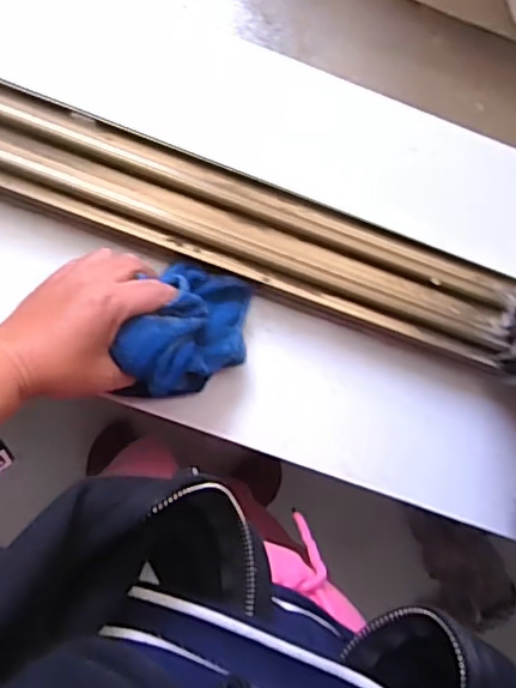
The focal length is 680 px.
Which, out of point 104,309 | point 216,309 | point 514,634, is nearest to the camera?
point 104,309

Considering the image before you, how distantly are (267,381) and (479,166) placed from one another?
29.4 centimetres

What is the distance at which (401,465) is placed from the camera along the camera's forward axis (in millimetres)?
621

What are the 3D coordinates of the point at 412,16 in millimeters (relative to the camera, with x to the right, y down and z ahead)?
(311, -660, 1416)

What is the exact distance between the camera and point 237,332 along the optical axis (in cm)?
56.3

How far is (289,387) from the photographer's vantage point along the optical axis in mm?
605

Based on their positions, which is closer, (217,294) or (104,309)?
(104,309)

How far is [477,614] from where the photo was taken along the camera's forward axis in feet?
4.408

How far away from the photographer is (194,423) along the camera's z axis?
0.575 m

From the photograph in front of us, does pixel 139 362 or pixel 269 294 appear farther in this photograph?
pixel 269 294

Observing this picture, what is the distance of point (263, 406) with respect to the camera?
595 millimetres

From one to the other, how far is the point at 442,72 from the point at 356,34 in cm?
19.7

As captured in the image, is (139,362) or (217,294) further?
(217,294)

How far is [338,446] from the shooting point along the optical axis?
0.615 m

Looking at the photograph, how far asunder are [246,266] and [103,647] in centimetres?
41.1

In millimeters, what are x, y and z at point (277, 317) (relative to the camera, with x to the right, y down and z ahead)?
(16, -23, 596)

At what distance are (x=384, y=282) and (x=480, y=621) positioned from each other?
101.2cm

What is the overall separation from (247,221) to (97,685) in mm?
463

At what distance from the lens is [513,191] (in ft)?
2.131

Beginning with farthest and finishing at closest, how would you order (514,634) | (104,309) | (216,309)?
(514,634) → (216,309) → (104,309)

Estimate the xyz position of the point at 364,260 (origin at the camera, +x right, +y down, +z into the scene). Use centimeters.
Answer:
(9.3, -7.2, 60.6)

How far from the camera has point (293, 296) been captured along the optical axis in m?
0.596

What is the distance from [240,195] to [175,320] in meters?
0.153
